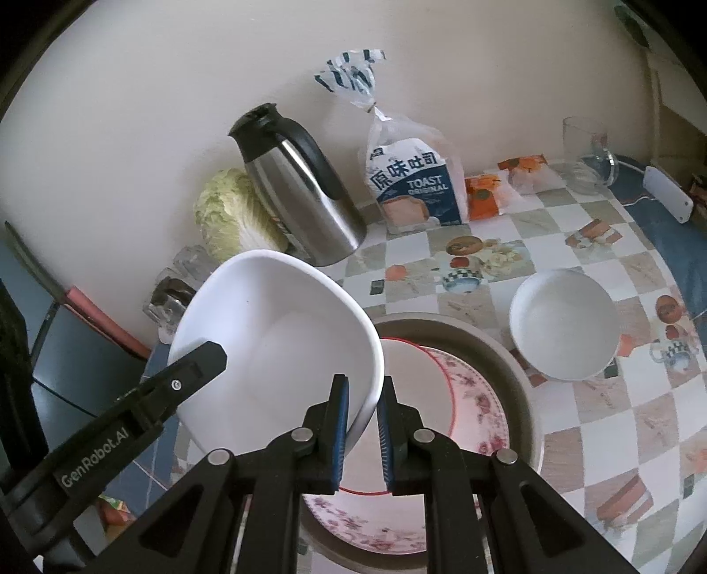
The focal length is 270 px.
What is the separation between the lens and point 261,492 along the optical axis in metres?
0.05

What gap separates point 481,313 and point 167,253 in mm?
839

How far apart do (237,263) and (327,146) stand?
41.0 centimetres

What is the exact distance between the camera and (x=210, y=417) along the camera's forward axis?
0.14 metres

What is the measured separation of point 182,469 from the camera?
1.072 ft

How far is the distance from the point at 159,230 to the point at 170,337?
31.1 cm

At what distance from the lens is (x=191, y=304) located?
0.12 metres

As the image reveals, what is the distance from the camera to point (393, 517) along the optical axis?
177 millimetres

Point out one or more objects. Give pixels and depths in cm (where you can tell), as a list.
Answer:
- wide grey plate (522, 393): 17.3 cm
- floral-rimmed plate (477, 406): 19.6 cm
- glass pitcher (588, 155)
- small white bowl (564, 325): 20.9 cm
- red-rimmed white plate (416, 389)

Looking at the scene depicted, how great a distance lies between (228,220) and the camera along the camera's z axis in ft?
1.26

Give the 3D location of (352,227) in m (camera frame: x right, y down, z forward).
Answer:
(-0.009, -0.136, 0.428)

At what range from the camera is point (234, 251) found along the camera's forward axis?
426 millimetres

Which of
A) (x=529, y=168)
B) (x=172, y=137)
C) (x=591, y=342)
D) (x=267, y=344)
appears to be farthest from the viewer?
(x=172, y=137)

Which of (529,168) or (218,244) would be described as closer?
(529,168)

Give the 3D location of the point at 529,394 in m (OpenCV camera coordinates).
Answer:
(0.130, 0.063, 0.170)

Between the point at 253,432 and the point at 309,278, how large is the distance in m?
0.10

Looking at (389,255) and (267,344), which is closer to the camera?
(267,344)

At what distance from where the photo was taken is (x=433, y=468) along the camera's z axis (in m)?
0.06
